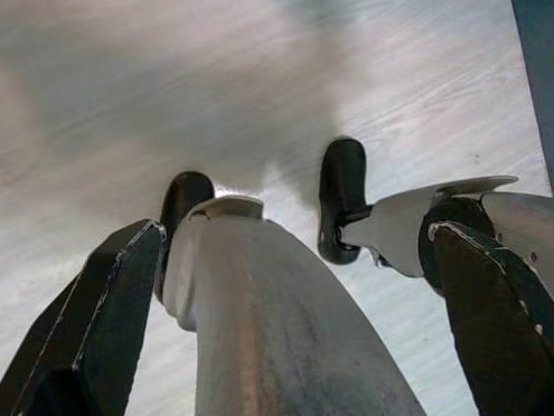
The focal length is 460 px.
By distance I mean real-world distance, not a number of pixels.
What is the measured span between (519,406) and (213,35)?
0.61 meters

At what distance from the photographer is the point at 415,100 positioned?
683 millimetres

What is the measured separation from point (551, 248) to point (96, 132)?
0.53m

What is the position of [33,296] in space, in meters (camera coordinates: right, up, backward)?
(-0.326, -0.119, -0.602)

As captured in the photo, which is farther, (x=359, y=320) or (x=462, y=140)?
(x=462, y=140)

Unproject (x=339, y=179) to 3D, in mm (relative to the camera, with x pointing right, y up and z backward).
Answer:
(89, 41, -645)

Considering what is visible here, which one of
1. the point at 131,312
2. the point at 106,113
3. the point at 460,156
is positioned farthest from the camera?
the point at 460,156

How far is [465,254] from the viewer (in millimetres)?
99

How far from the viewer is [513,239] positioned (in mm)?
290

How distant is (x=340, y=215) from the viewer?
64.4 centimetres

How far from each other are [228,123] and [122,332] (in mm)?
581

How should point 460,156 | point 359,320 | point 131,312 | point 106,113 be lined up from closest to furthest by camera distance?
point 131,312
point 359,320
point 106,113
point 460,156

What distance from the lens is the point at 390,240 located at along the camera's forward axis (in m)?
0.46

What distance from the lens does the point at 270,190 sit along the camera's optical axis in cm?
67.4

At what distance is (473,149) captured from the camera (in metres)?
0.73

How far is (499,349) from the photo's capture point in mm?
83

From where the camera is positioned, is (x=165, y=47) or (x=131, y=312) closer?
(x=131, y=312)

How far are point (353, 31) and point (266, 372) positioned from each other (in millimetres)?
589

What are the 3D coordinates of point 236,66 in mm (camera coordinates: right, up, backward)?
(-56, 197, -620)

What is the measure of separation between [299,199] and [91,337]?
2.043ft

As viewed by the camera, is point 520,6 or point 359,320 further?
point 520,6

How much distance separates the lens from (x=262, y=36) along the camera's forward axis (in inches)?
24.06

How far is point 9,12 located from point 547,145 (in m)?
0.85
